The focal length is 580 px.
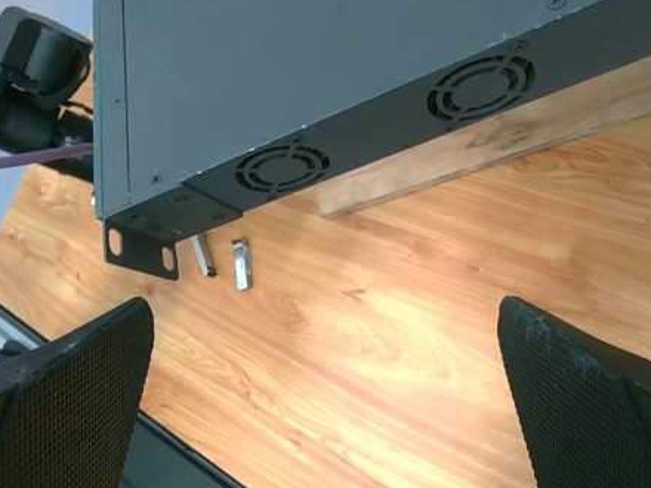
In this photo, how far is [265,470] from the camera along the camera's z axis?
0.522m

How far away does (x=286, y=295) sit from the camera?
562mm

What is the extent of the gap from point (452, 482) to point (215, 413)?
24.2 cm

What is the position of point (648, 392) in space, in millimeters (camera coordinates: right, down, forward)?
(49, 23, 86)

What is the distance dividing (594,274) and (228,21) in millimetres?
333

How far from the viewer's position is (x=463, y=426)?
1.468ft

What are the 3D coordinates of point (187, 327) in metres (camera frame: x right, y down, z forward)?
(-0.147, 0.089, 0.613)

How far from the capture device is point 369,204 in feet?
1.762

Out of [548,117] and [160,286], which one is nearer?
[548,117]

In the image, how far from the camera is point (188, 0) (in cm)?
24.4

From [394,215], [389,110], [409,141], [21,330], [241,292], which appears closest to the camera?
[389,110]

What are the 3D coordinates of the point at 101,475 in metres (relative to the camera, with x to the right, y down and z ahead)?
(-0.046, 0.048, 0.118)

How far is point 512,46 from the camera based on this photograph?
0.569 ft

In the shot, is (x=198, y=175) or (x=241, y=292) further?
(x=241, y=292)

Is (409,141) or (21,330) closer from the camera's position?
(409,141)

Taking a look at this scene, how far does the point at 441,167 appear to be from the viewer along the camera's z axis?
50.3 cm

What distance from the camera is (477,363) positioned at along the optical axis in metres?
0.455

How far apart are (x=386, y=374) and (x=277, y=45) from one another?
340mm

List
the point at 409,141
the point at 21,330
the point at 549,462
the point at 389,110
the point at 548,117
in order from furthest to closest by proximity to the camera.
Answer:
the point at 21,330
the point at 548,117
the point at 409,141
the point at 389,110
the point at 549,462

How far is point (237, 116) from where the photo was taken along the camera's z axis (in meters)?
0.214

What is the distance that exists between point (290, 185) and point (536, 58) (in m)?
0.105

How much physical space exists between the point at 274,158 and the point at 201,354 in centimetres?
42.1

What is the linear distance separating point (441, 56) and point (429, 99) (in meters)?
0.018
